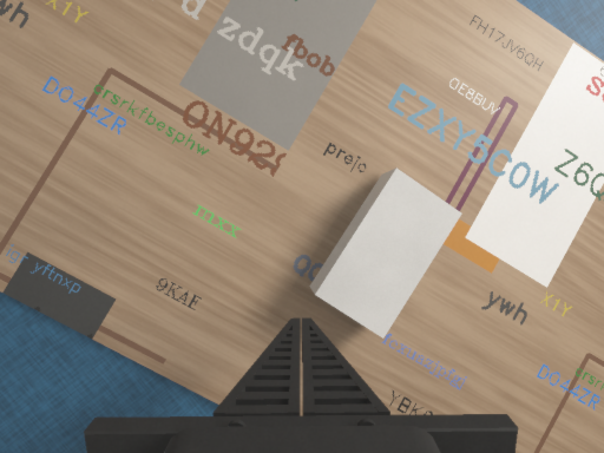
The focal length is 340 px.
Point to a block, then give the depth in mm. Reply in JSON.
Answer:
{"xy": [385, 251], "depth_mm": 193}

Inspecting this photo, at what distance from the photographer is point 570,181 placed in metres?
0.231

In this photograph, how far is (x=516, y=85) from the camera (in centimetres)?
22.6

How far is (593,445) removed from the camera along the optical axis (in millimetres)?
234

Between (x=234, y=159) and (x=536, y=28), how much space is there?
0.217 m

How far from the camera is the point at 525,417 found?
229 millimetres

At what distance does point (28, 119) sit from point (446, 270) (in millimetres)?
269

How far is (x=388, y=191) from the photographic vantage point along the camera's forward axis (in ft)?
0.632

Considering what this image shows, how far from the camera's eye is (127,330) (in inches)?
8.05

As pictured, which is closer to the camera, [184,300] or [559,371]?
[184,300]

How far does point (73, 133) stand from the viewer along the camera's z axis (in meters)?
0.200

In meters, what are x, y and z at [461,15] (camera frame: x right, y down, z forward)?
(0.104, -0.137, 0.222)

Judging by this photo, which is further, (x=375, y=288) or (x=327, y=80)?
(x=327, y=80)

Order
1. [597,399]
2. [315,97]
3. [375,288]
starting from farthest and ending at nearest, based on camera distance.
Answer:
[597,399]
[315,97]
[375,288]

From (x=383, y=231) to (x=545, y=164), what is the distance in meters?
0.130

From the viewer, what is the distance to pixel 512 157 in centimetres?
22.7

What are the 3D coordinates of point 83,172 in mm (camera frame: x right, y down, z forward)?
(-128, -32, 201)
